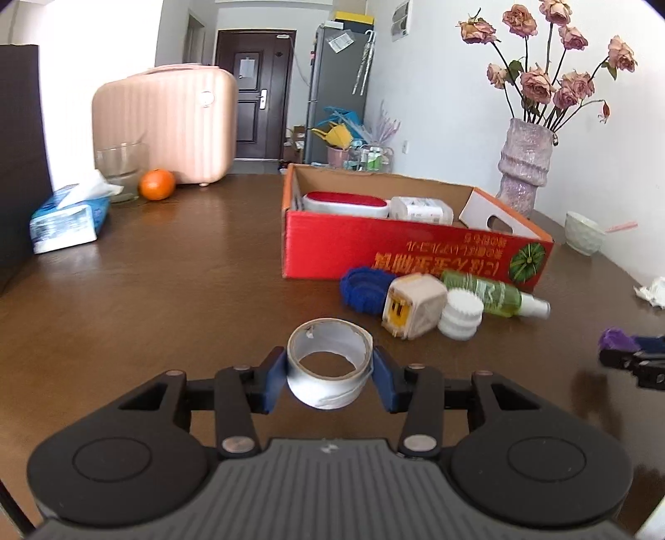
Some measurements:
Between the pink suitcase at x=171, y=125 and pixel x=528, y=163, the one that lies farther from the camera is pixel x=528, y=163.
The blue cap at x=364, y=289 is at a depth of 27.1 centimeters.
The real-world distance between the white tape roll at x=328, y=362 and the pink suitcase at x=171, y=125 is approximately 51.4 centimeters.
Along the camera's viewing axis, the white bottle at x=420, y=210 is 42.5 centimeters out.
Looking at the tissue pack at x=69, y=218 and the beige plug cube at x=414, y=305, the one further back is the tissue pack.
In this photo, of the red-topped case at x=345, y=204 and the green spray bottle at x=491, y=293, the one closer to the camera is the green spray bottle.
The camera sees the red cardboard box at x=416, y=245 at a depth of 29.7 centimeters.
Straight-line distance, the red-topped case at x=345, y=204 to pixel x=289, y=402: 32.3 centimeters.
